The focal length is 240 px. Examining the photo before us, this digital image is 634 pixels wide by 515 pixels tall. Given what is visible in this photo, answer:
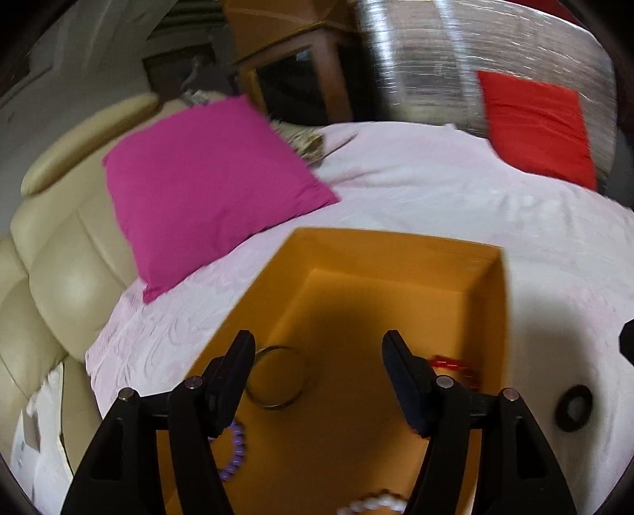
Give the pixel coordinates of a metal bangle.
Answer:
[277,376]

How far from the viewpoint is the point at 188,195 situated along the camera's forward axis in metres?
0.336

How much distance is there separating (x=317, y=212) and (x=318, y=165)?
16.7 cm

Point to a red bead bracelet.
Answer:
(455, 366)

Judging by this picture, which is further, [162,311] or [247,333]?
[162,311]

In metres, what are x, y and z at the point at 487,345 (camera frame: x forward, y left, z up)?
(0.137, -0.123, -0.053)

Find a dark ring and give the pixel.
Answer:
(574, 407)

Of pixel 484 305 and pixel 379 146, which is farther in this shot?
pixel 379 146

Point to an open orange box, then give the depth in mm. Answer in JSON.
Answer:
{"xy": [396, 253], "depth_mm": 209}

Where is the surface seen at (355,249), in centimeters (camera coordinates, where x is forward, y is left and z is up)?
(22.8, -3.7, 2.2)

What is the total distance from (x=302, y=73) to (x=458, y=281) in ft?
2.737

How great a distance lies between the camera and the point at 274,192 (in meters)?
0.382

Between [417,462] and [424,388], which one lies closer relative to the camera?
[424,388]

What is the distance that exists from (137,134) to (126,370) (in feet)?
1.459

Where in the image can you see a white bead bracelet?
(376, 505)

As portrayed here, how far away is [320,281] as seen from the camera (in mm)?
265

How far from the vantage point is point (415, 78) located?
617mm

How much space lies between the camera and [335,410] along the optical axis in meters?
0.162

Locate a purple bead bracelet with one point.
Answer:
(233,451)

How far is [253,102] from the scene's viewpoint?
776 millimetres

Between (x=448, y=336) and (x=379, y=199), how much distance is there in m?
0.292

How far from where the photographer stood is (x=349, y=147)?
1.585 ft

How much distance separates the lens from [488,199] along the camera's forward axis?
32.4cm
